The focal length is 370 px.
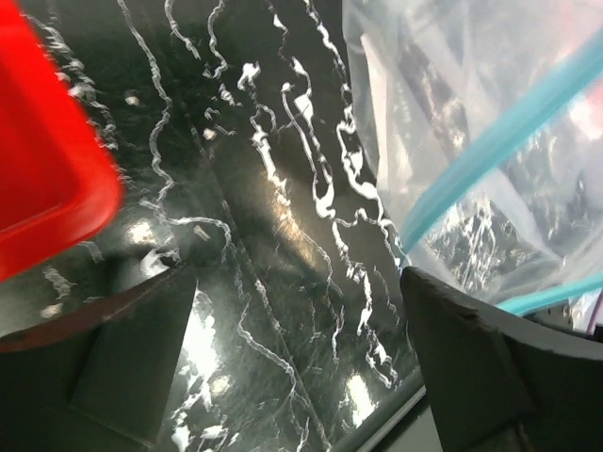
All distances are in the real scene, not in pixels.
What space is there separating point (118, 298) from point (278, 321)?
0.171 metres

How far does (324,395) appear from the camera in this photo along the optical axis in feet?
0.934

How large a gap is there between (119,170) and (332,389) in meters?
0.220

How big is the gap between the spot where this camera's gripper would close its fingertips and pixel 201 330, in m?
0.116

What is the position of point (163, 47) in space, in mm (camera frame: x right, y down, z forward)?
(-86, -112, 225)

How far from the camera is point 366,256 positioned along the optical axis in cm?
30.9

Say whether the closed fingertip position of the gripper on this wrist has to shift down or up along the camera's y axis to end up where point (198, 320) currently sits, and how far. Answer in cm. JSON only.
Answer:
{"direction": "down", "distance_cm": 3.9}

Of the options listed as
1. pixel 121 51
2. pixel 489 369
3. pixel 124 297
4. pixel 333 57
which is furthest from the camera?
pixel 333 57

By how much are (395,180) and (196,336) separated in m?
0.209

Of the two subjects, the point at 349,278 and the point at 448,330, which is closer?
the point at 448,330

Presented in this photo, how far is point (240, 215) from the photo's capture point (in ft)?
0.821

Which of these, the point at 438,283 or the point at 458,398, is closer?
the point at 458,398

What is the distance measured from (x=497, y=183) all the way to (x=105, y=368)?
16.83 inches

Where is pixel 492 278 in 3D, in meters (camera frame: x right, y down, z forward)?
(0.209, 0.054, 0.403)

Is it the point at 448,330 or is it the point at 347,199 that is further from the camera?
the point at 347,199

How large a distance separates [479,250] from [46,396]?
0.402 meters

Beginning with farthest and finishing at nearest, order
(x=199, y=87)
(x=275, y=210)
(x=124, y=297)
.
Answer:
(x=275, y=210) > (x=199, y=87) > (x=124, y=297)

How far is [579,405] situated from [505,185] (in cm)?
41.5

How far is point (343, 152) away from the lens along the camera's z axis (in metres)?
0.297

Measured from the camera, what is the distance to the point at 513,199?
426mm

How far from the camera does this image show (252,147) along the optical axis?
0.837 ft

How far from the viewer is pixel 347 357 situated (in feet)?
0.973

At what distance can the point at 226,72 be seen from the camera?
0.246 m

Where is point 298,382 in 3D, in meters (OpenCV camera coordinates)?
(-0.004, 0.114, 0.272)

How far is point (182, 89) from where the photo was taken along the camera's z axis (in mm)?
231

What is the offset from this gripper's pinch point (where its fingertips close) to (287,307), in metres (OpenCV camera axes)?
(-0.009, 0.038, 0.119)

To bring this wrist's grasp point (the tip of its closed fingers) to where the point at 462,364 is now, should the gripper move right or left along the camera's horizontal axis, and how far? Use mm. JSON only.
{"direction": "right", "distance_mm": 44}
